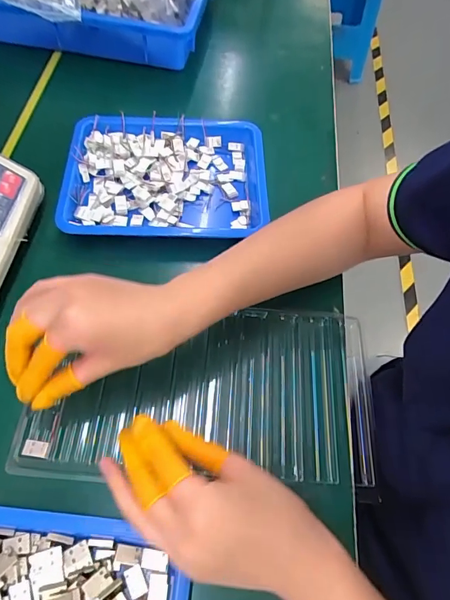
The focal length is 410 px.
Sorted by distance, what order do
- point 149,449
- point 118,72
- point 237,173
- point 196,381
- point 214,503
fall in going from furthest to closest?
1. point 118,72
2. point 237,173
3. point 196,381
4. point 149,449
5. point 214,503

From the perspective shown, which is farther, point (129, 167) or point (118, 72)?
point (118, 72)

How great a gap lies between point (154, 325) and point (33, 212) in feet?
0.737

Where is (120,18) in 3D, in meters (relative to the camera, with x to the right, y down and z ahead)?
(-0.133, -0.356, 0.519)

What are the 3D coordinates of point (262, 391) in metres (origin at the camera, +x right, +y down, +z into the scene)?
(0.039, 0.095, 0.428)

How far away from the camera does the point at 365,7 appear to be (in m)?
1.754

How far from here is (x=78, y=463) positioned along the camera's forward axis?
0.324 meters

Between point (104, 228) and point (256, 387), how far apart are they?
0.224m

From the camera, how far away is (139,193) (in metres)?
0.449

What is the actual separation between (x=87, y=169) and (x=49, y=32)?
0.787 ft

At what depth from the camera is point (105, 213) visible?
1.420ft

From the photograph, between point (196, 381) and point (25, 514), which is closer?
point (25, 514)

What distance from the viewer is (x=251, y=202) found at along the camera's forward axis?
18.06 inches

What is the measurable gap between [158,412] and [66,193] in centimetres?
24.7

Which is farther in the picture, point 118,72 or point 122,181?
point 118,72

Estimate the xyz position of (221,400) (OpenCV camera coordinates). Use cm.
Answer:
(-0.4, 10.4, 42.4)

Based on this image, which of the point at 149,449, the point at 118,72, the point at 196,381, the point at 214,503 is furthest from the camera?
the point at 118,72

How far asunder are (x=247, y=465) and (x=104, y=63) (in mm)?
574

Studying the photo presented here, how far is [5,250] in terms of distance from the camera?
0.383 metres

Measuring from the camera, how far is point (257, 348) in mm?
437

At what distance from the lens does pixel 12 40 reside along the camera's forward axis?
578 millimetres

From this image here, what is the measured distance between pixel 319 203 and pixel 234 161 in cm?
15.7

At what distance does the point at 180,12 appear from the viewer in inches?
22.93
